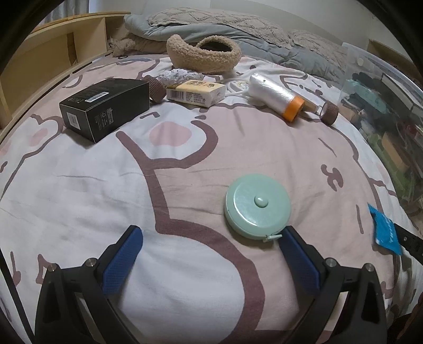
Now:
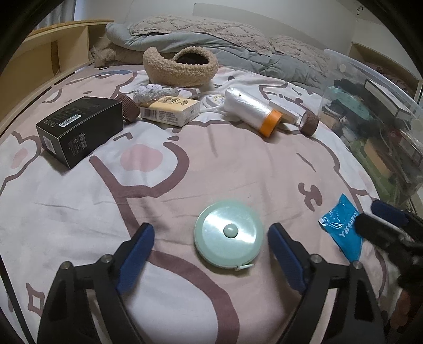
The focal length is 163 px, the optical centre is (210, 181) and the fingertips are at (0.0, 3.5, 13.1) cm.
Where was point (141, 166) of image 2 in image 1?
[170, 141]
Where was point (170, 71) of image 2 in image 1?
[195, 57]
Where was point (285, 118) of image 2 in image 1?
[307, 106]
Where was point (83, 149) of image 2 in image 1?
[109, 124]
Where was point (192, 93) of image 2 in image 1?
[216, 79]
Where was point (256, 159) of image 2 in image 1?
[281, 140]
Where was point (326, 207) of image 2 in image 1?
[347, 191]
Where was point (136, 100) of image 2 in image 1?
[162, 83]
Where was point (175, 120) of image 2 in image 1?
[203, 100]
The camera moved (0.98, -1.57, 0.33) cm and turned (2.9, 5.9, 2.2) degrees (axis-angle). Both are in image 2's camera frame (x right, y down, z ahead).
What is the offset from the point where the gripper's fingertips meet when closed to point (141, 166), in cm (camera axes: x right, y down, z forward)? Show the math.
Match in image 1: (170, 141)
Lens distortion: small
With the camera's turn undone = (170, 141) rotated by (-2.9, -5.9, -2.2) degrees = (151, 150)
Shift in y = 150 - 166 = -16 px
Pixels from centre = 150 - 181 = -31 px
Depth = (focal length × move down - pixels from centre × move ahead) / shift = (163 × (-1.57) - (-31) × 0.33) / (-16) = (-255.91 - (-10.23)) / (-16) = -245.68 / (-16) = 15.4 cm
Right of the camera ≈ -6.9 cm
Down from the camera ≈ -1.5 cm
Offset = (right, down, depth) - fingertips = (-6.9, -1.5, 15.4) - (0.0, 3.5, 13.1) = (-6.9, -5.0, 2.3) cm
If I closed now, would that point be between the fingertips? no
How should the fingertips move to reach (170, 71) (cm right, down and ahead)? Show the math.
Match in image 1: (195, 57)
Lens distortion: too large to triangulate
Depth by eye ≈ 21.6 cm
Right of the camera ≈ -6.5 cm
Down from the camera ≈ -17.9 cm
Offset = (right, down, depth) - fingertips = (-6.5, -17.9, 21.6) - (0.0, 3.5, 13.1) = (-6.5, -21.4, 8.5) cm
If I closed now, would that point be between the fingertips? no
